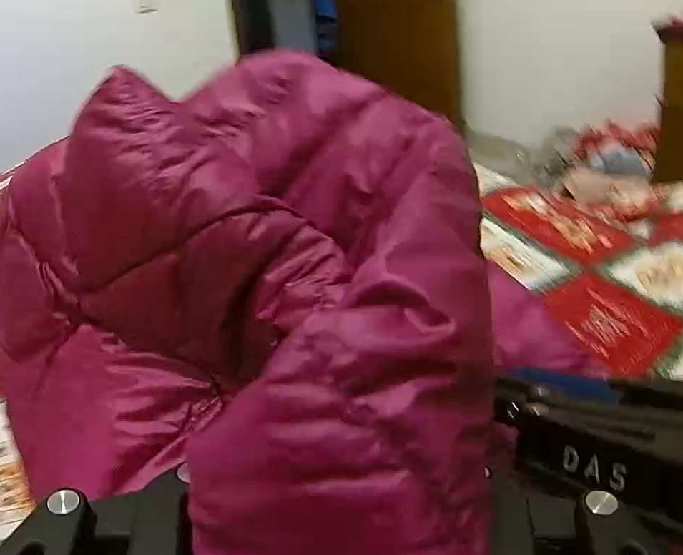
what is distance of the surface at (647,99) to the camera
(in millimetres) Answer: Roughly 1278mm
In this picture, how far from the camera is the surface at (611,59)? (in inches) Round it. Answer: Roughly 52in
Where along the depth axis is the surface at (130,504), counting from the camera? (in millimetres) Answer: Roughly 71mm
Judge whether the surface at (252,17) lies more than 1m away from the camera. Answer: Yes
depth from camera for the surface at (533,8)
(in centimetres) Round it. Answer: Roughly 151cm
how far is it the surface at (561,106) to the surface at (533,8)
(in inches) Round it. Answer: Roughly 18in
